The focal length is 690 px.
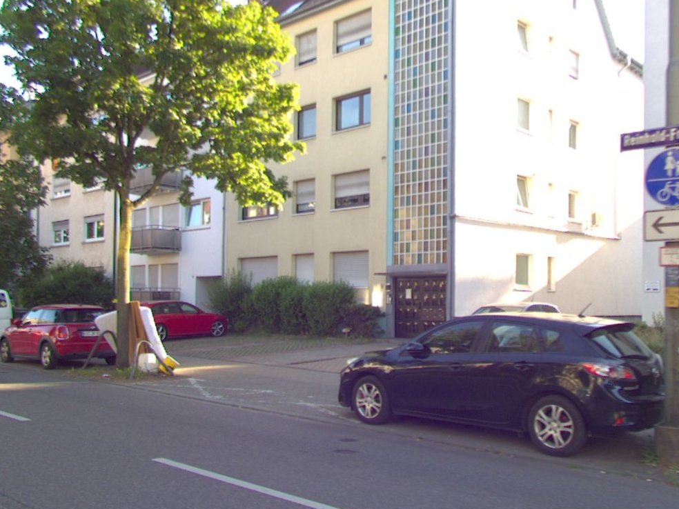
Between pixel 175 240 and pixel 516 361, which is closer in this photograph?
pixel 516 361

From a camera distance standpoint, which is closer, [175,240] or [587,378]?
[587,378]

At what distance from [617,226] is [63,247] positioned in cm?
3004

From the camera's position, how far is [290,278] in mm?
26188

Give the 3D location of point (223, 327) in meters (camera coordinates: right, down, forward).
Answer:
(-4.36, 2.70, 26.29)

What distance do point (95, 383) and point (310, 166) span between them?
14.1 meters

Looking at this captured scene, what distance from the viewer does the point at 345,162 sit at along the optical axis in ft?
80.8

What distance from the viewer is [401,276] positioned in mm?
22519

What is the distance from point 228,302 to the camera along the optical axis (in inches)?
1069

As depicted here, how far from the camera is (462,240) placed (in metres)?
21.4

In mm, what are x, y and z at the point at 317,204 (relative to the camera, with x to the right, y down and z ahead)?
(-761, -1782, 25485)

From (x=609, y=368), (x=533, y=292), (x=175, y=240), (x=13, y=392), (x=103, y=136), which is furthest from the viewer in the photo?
(x=175, y=240)

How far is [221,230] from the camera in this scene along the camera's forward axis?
2987 cm

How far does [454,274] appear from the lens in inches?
830

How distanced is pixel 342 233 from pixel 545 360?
57.6 ft

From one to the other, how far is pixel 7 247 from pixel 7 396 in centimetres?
1326

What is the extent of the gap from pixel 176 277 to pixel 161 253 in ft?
4.12

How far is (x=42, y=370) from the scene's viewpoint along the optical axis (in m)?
15.7

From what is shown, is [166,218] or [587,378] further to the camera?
[166,218]

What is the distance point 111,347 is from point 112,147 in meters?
4.32

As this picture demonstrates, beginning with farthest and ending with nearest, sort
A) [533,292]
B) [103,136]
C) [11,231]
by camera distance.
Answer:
[533,292], [11,231], [103,136]

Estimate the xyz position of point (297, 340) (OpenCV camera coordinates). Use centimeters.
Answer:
(-147, 294, 2413)

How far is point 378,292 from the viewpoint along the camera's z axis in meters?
23.2
